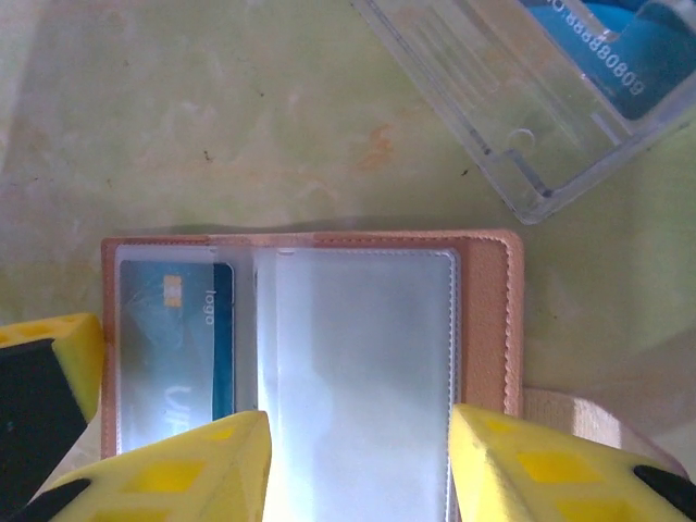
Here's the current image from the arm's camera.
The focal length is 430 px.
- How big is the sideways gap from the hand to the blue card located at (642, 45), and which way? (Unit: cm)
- 6.6 centimeters right
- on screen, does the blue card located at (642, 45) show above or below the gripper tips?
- above
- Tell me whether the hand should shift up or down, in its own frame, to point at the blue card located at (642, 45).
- up
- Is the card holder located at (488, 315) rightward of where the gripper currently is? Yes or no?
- yes
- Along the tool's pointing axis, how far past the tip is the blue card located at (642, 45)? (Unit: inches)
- approximately 1.6 inches
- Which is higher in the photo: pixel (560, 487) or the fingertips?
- the fingertips
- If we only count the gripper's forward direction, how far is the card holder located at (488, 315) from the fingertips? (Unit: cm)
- approximately 2.0 centimeters
